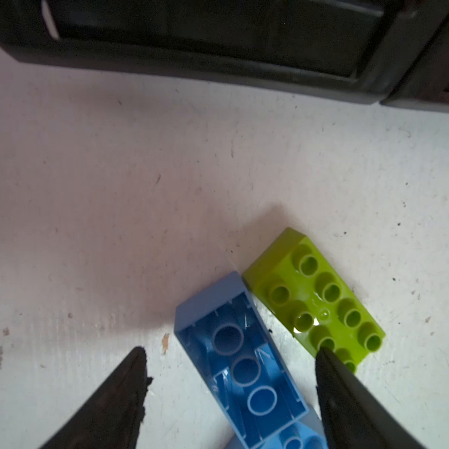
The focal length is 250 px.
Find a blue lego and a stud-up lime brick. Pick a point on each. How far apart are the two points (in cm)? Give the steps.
Blue lego: at (219, 329), depth ≈ 10.0 cm
Stud-up lime brick: at (292, 278), depth ≈ 10.5 cm
Gap in the image plane ≈ 3.5 cm
Depth gap = 10.5 - 10.0 = 0.5 cm
Total distance = √(gap in the image plane² + depth gap²) = √(3.5² + 0.5²) = 3.5 cm
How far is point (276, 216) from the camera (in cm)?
12.0
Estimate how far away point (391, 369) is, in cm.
14.6
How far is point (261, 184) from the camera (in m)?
0.117
